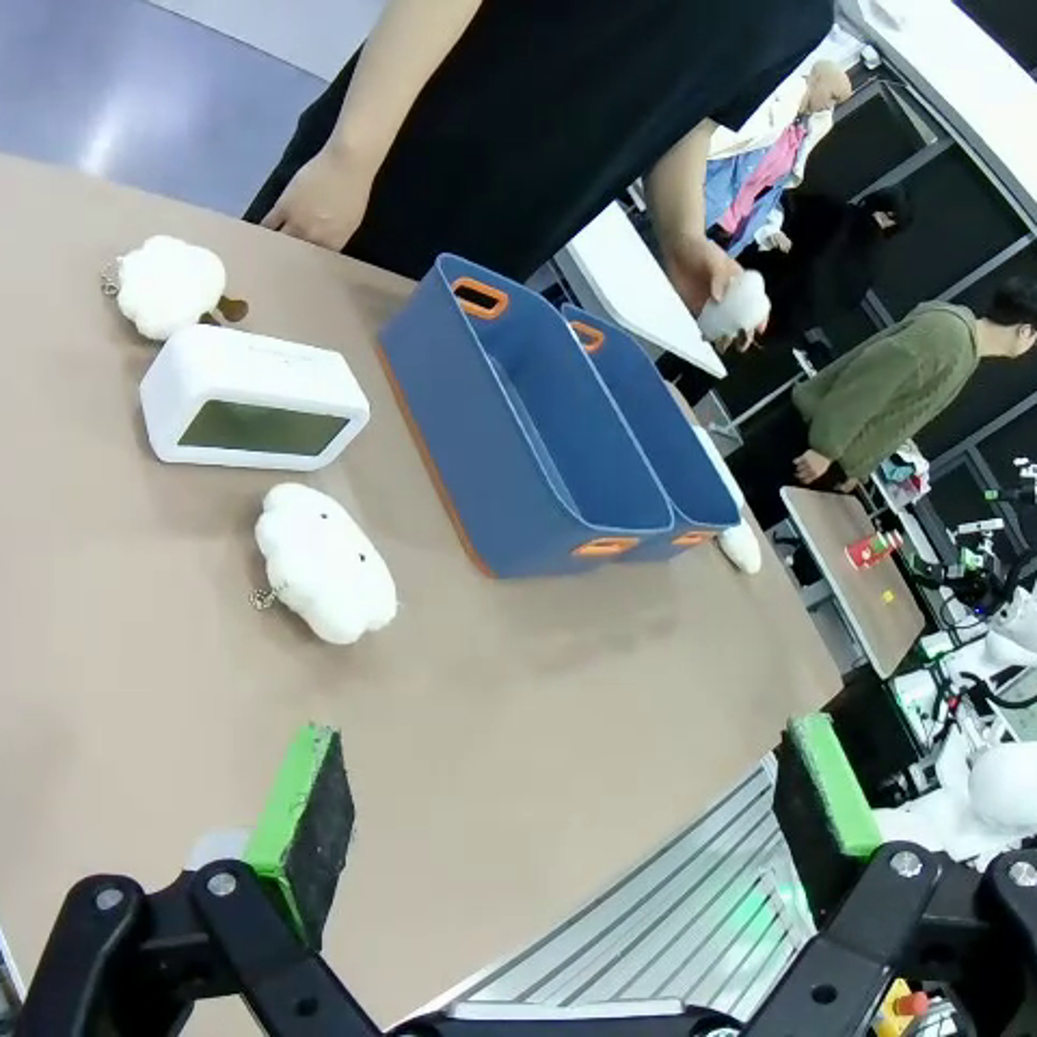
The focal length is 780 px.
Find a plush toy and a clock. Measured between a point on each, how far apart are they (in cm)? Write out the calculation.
Plush toy: at (325, 571), depth ≈ 41.0 cm
Clock: at (234, 398), depth ≈ 39.5 cm
Difference across the image ≈ 10.6 cm
Depth difference = 41.0 − 39.5 = 1.5 cm
Total distance = √(difference across the image² + depth difference²) = √(10.6² + 1.5²) = 10.7 cm
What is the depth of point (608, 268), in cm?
158.3
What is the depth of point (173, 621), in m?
0.37
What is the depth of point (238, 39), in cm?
254.2
